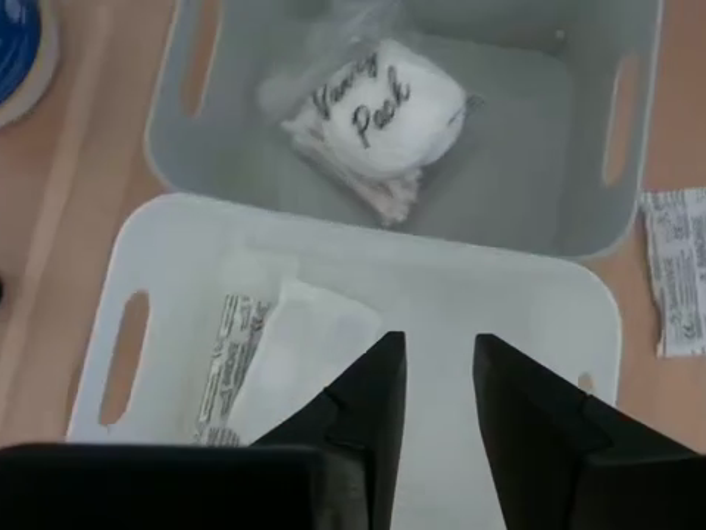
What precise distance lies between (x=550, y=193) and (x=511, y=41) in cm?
8.9

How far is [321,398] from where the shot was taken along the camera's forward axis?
7.2 cm

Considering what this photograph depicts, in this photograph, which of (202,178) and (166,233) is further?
(202,178)

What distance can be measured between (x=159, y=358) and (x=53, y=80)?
0.618 feet

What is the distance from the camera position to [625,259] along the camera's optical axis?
0.805ft

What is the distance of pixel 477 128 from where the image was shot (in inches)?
10.28

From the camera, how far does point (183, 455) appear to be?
36 millimetres

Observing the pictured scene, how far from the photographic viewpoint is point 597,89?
221mm

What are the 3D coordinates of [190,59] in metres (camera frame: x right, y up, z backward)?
(-0.070, 0.090, -0.215)

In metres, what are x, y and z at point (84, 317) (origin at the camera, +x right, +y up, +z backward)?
(-0.149, -0.029, -0.277)

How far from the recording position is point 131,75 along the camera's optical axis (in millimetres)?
292

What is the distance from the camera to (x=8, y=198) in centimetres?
29.1

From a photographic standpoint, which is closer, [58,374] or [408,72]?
[408,72]

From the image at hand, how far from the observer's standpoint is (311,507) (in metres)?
0.036

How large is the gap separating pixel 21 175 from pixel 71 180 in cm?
3.0

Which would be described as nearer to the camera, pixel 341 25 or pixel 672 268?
pixel 672 268

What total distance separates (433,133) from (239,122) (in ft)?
0.341

